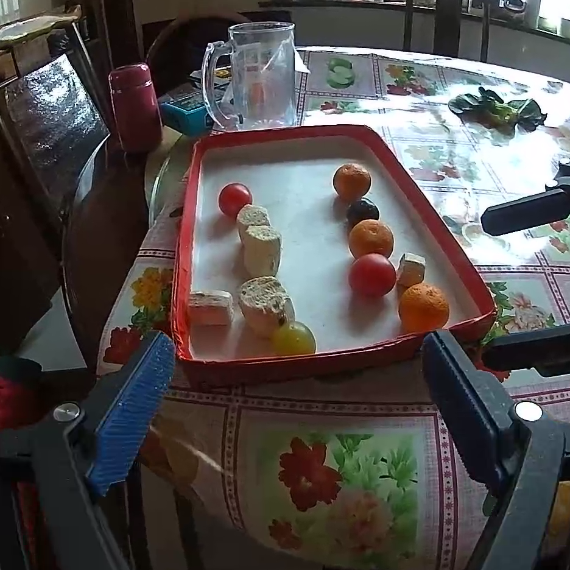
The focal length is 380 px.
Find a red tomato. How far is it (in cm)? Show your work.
Pixel: (371, 274)
Endpoints: (350, 269), (396, 280)
Size in the image = sqrt((396 - 350)^2 + (280 - 269)^2) = 47 px
Physical size: about 3.4 cm
Distance = focal length * physical size / size in the image = 380 * 3.4 / 47 = 27.5 cm
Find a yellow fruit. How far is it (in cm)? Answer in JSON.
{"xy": [425, 310], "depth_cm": 22.5}
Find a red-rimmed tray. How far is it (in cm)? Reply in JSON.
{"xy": [286, 167], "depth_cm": 41.3}
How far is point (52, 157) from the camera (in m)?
0.621
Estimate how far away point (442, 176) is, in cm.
40.4
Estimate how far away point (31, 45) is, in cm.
56.1
